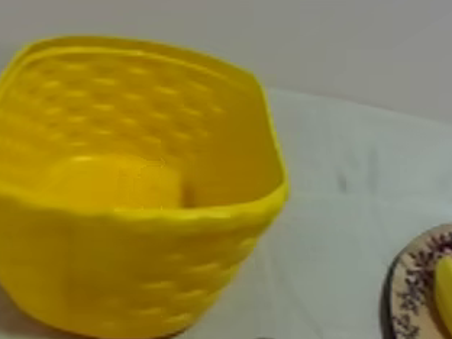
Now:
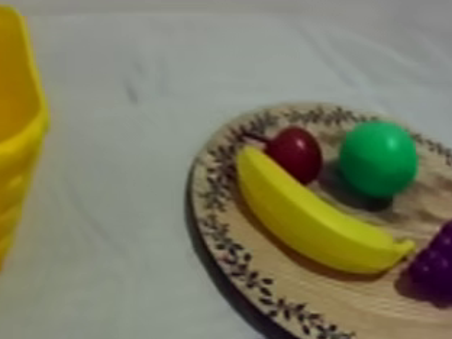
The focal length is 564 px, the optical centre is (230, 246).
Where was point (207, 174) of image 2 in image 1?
[406, 275]
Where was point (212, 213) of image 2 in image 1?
[406, 314]
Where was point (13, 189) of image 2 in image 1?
[243, 248]
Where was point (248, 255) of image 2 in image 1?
out of view
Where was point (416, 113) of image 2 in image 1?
out of view
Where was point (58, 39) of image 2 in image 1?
[277, 113]
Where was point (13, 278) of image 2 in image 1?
[209, 331]
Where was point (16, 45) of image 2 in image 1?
[255, 111]
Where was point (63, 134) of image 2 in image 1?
hidden
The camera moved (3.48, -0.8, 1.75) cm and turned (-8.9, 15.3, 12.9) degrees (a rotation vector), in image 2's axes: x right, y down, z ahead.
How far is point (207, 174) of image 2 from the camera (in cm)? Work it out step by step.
In image 1: (406, 275)
Lens distortion: too large to triangulate
Depth ≈ 44.0 cm
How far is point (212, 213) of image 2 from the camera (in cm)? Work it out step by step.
In image 1: (406, 314)
Lens distortion: too large to triangulate
Depth ≈ 41.0 cm
